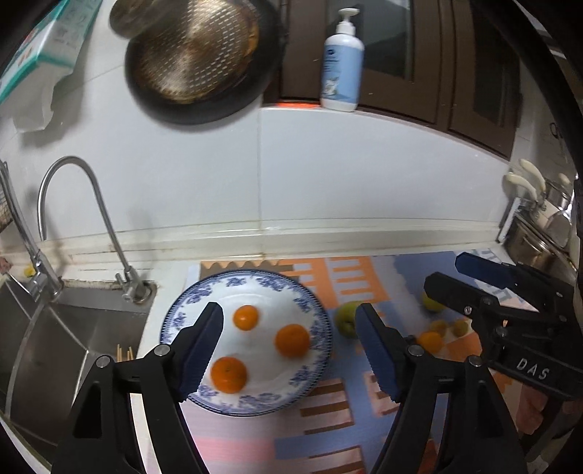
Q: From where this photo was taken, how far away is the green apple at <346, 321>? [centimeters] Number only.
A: 25.2
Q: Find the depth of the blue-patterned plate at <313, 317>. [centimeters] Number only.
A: 28.0
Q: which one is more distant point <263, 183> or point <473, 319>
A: point <263, 183>
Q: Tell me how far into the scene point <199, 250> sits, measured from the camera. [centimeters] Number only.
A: 37.6
